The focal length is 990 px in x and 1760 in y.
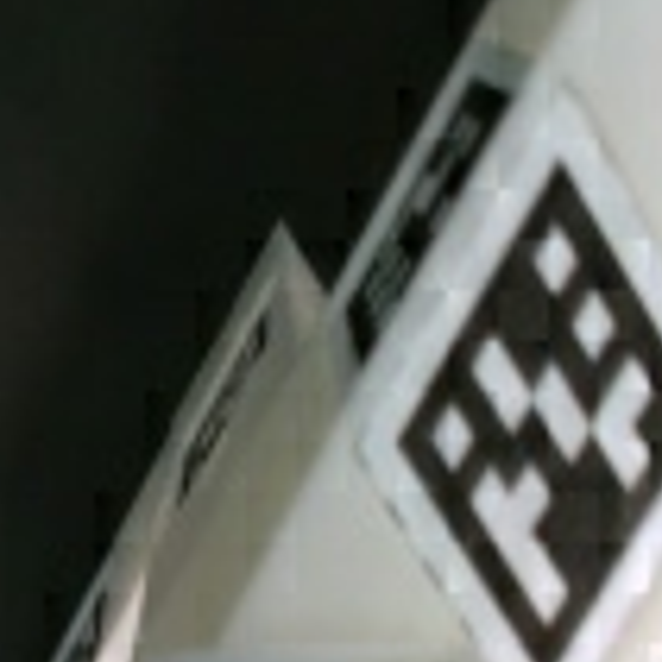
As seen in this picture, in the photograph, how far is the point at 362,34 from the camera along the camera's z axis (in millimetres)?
186

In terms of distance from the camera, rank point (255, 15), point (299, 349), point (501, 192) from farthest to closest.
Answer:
point (255, 15)
point (299, 349)
point (501, 192)

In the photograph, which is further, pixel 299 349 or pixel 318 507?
pixel 299 349

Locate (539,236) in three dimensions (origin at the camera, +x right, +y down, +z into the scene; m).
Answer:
(0.019, -0.005, 0.092)

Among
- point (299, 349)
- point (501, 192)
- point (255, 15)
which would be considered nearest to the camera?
point (501, 192)

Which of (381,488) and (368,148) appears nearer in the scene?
(381,488)

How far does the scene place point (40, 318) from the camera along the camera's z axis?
189 millimetres

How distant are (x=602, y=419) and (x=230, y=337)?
9.7cm

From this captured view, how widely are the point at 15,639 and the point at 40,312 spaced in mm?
39

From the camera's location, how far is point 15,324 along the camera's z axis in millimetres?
189

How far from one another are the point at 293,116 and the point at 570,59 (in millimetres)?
101

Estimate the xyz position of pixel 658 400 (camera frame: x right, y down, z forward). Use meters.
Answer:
(0.030, 0.004, 0.094)

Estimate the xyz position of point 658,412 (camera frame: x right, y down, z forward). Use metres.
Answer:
(0.030, 0.004, 0.095)

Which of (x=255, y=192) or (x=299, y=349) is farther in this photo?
(x=255, y=192)

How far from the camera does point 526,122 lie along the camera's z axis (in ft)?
0.30

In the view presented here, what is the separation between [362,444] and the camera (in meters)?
0.09

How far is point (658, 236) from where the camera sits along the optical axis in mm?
93

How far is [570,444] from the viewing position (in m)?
0.09

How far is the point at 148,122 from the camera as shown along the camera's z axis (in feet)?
0.61

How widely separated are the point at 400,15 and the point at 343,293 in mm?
75

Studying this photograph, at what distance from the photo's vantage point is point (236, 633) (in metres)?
0.10
